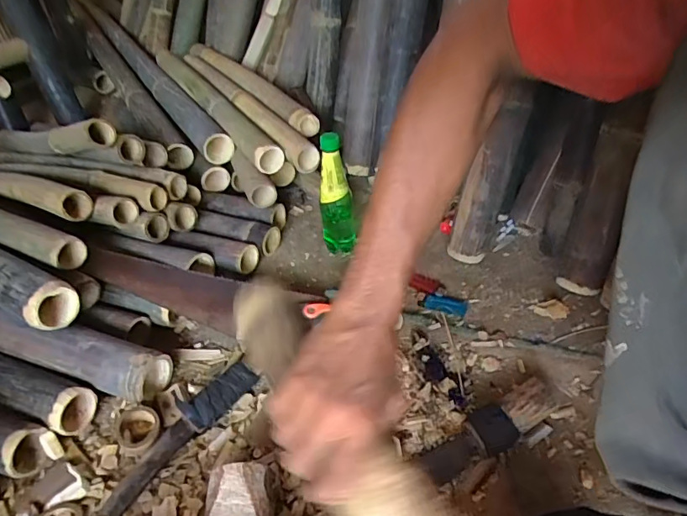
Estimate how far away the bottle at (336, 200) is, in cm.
83.5
